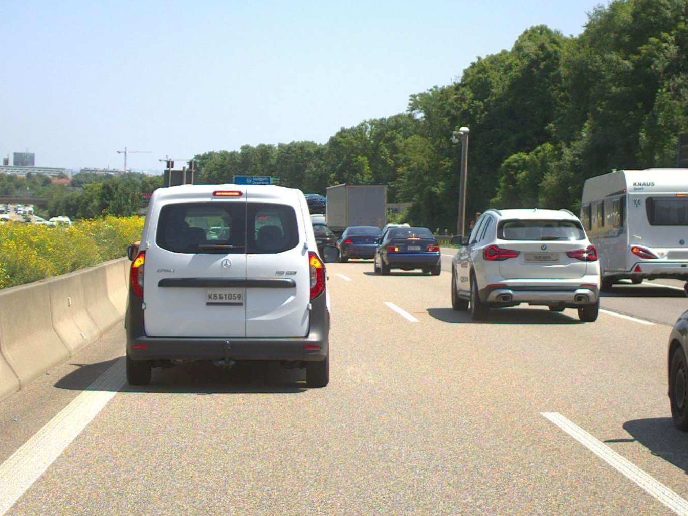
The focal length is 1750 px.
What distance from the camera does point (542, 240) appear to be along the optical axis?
82.3 ft

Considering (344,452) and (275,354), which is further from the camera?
(275,354)

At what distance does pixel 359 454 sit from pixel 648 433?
2578 mm

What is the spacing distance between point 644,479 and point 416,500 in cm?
162

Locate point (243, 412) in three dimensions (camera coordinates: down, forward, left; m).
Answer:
(1.19, 13.61, 0.78)

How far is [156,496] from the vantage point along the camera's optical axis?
31.4 feet

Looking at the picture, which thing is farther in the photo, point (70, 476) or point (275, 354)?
point (275, 354)

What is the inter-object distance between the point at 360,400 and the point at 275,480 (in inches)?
179

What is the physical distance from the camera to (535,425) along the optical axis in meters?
13.0

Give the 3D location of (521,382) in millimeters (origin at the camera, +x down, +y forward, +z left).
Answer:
(1155, 16365, -1650)

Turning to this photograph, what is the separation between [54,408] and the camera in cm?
1368

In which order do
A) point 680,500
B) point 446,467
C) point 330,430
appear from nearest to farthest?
point 680,500 → point 446,467 → point 330,430

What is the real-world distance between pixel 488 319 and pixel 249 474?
16232 mm

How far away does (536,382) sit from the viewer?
16343 mm

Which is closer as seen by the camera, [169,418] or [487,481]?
[487,481]

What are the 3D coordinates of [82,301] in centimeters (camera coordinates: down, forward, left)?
(49, 1963, 294)

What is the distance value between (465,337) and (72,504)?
13604 millimetres

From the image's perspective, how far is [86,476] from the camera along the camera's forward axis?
10271mm

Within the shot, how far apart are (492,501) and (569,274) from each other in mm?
15758

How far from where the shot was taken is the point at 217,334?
14.4 m

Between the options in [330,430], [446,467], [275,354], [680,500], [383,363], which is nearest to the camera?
[680,500]

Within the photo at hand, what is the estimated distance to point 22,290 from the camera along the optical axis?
59.0 ft

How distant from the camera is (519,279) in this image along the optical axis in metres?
25.1
